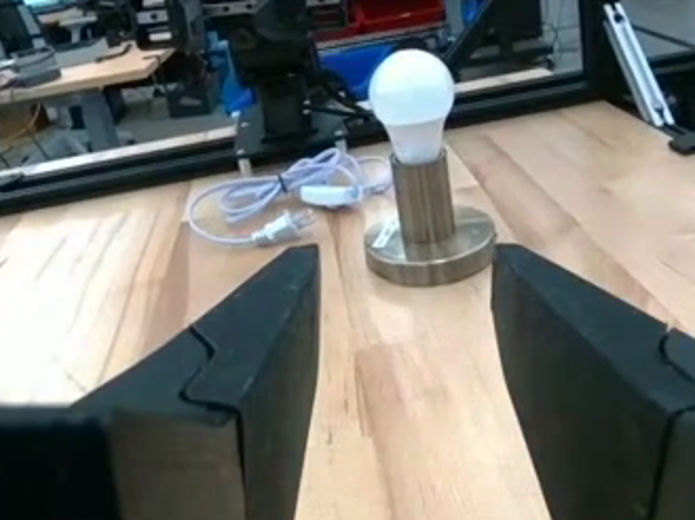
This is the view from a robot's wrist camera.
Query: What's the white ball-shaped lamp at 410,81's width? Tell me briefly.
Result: Maybe 5.3 centimetres.
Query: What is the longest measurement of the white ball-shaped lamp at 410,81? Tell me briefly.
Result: It comes to about 7.8 centimetres.
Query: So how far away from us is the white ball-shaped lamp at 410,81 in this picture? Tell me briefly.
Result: 45.6 centimetres from the camera.
